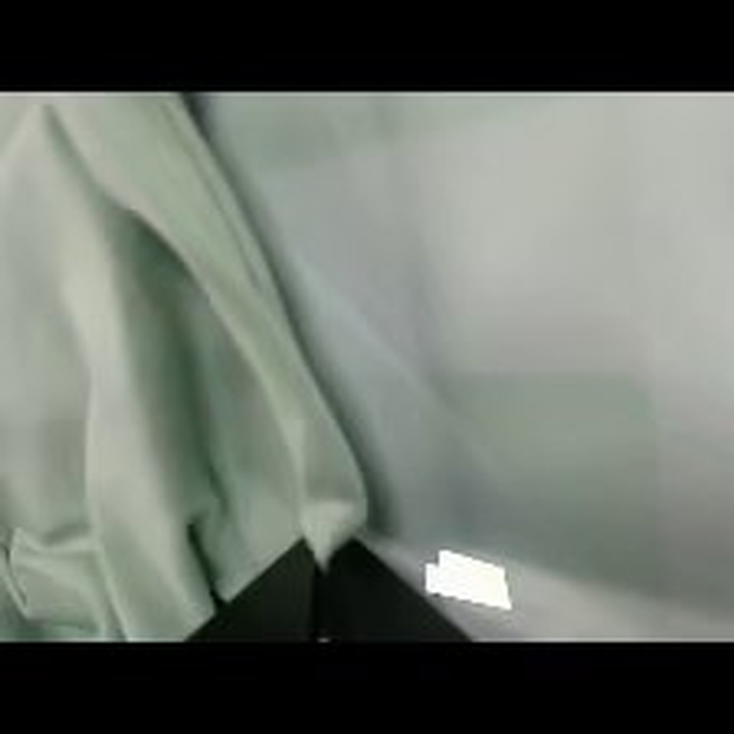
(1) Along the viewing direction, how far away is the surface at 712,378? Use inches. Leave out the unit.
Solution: 4.4
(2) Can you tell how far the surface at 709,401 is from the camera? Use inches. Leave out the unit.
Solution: 4.5
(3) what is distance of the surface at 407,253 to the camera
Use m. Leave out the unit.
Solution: 0.136
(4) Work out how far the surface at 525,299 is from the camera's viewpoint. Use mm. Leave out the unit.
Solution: 125
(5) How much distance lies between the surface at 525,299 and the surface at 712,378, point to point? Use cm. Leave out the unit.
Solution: 3.1
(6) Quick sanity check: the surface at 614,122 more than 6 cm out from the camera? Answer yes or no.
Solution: Yes.
